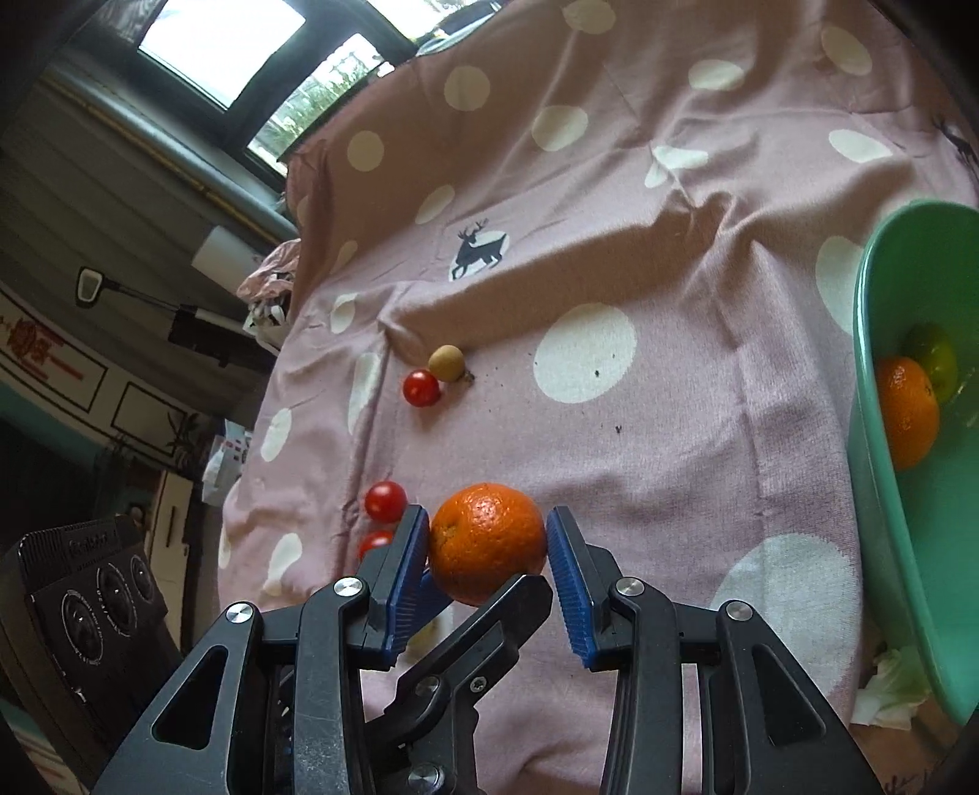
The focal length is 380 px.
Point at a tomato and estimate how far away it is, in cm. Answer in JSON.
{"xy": [420, 388], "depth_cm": 26.6}
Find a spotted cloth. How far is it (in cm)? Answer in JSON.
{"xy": [671, 219], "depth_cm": 18.1}
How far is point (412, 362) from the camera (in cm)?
30.0
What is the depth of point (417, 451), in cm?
26.4
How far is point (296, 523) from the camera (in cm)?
31.6
